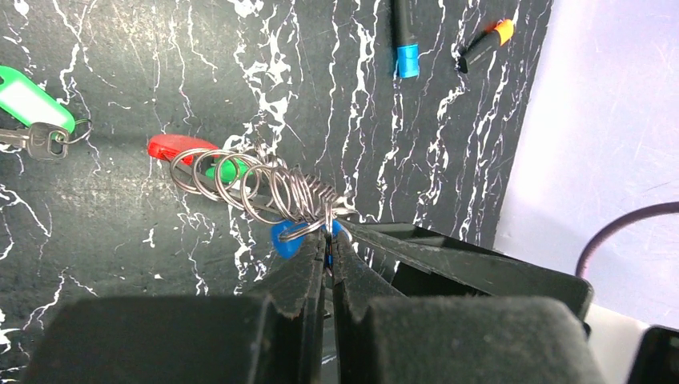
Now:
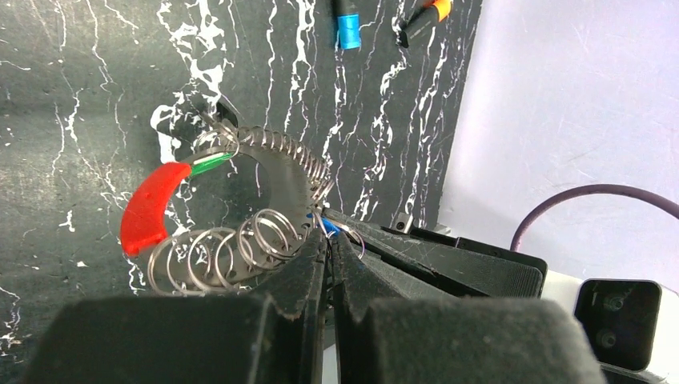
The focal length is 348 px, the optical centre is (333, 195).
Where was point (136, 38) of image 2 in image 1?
[215, 77]
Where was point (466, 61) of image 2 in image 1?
[529, 83]
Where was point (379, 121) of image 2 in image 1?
[435, 146]
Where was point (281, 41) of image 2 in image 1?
[342, 72]
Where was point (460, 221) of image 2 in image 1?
[518, 246]
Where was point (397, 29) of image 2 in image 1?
[456, 55]
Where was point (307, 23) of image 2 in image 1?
[368, 54]
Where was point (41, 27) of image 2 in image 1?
[141, 72]
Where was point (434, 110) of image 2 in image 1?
[493, 134]
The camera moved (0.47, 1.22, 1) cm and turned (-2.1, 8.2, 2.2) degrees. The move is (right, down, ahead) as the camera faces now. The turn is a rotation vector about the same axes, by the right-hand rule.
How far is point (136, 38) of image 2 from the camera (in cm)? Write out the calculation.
In image 1: (215, 77)
Lens distortion: small
Corrected for the turn = (215, 77) rotated by (2.1, -8.2, -2.2) degrees = (149, 61)
Disparity in y = 61 − 38 = 23 px
Pixels from centre = 61 − 195 = -134 px
Depth = (focal length × move down − pixels from centre × move ahead) / disparity = (348 × 1.22 − (-134) × 1) / 23 = (424.56 − (-134)) / 23 = 558.56 / 23 = 24.3 cm
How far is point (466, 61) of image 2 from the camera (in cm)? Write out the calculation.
In image 1: (529, 83)
Lens distortion: small
Corrected for the turn = (529, 83) rotated by (2.1, -8.2, -2.2) degrees = (466, 70)
Disparity in y = 70 − 61 = 9 px, too small to triangulate
Depth by eye ≈ 60.3 cm
